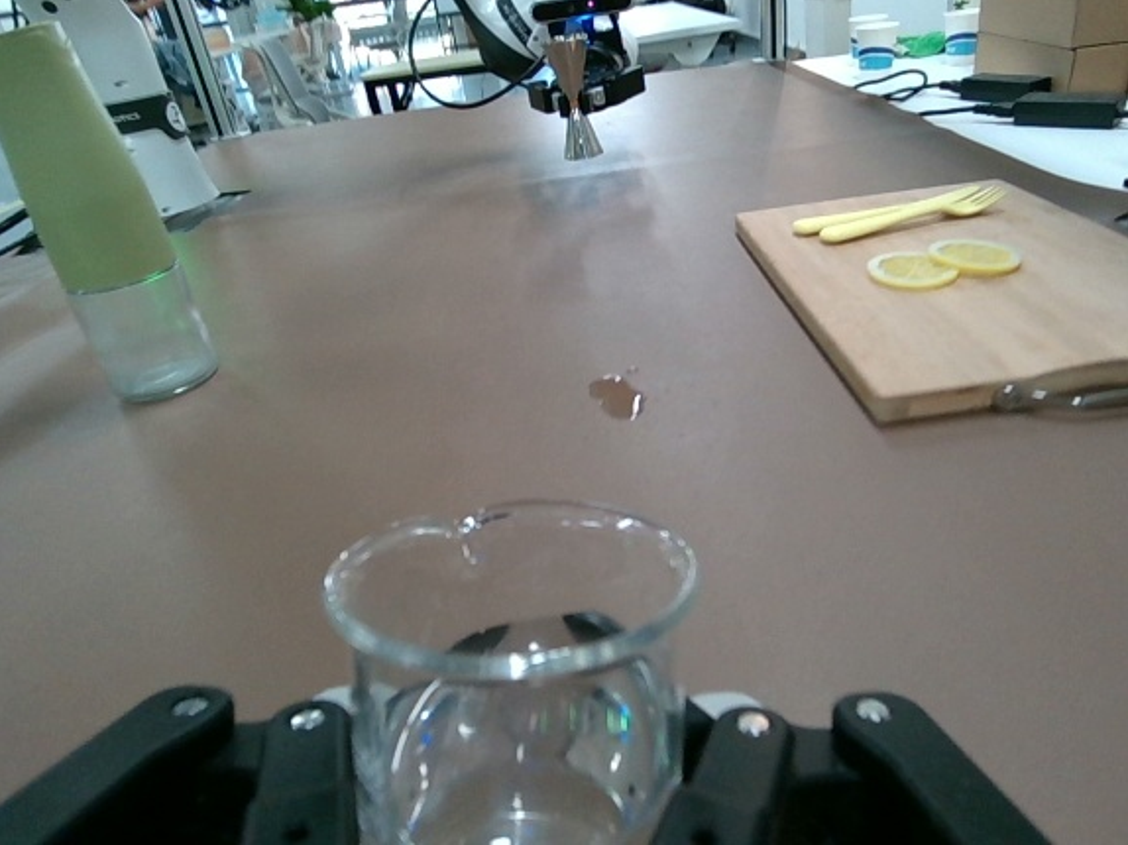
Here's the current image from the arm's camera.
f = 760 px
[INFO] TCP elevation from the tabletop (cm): 10
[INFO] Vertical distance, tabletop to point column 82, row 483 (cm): 0
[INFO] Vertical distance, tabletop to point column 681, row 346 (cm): 0
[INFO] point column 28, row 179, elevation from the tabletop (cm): 16
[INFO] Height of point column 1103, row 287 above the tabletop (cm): 2
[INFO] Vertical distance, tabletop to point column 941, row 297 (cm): 2
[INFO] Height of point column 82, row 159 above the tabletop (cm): 16
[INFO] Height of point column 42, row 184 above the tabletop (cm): 15
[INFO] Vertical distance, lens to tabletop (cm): 23
